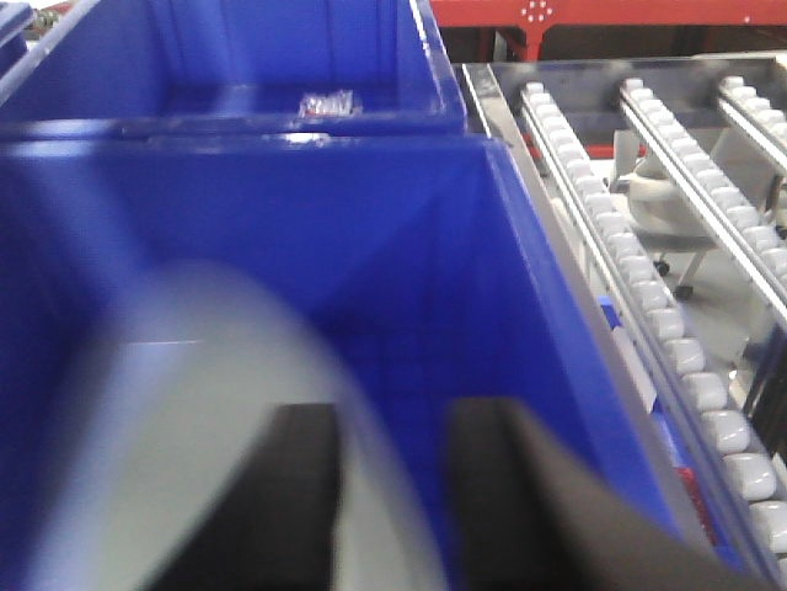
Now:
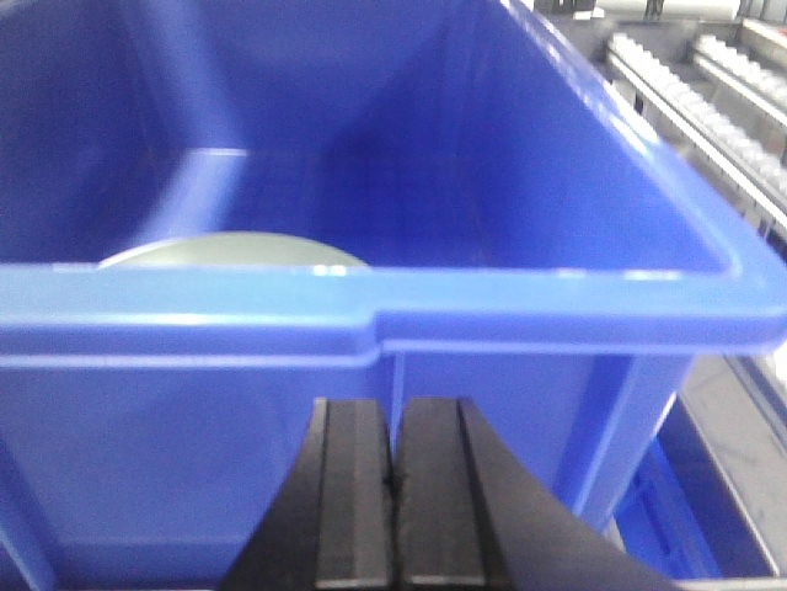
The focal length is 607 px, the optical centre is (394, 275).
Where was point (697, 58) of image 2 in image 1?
[719, 101]
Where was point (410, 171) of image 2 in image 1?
[398, 359]
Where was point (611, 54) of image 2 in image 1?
[622, 101]
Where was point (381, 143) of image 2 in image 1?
[363, 316]
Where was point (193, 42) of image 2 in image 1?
[116, 228]
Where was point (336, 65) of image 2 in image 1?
[301, 243]
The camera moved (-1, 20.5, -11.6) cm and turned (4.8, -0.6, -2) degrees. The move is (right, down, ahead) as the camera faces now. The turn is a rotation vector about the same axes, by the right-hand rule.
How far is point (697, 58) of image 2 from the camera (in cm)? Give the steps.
In image 1: (719, 101)
Lens distortion: small
With the camera's turn undone = (719, 101) rotated by (-4.8, 0.6, 2) degrees = (726, 165)
Parallax in y = 165 - 58 = 107 px
Pixels from centre = 165 - 275 = -110 px
Depth = (focal length * move down - pixels from centre * move ahead) / parallax = (607 * 20.5 - (-110) * (-11.6)) / 107 = (12443.5 - 1276) / 107 = 11167.5 / 107 = 104.4 cm
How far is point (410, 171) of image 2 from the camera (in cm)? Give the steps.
In image 1: (398, 359)
Lens distortion: small
With the camera's turn undone = (398, 359) rotated by (-4.8, 0.6, 2) degrees = (401, 412)
Parallax in y = 412 - 171 = 241 px
Pixels from centre = 412 - 275 = 137 px
Depth = (focal length * move down - pixels from centre * move ahead) / parallax = (607 * 20.5 - 137 * (-11.6)) / 241 = (12443.5 - (-1589.2)) / 241 = 14032.7 / 241 = 58.2 cm
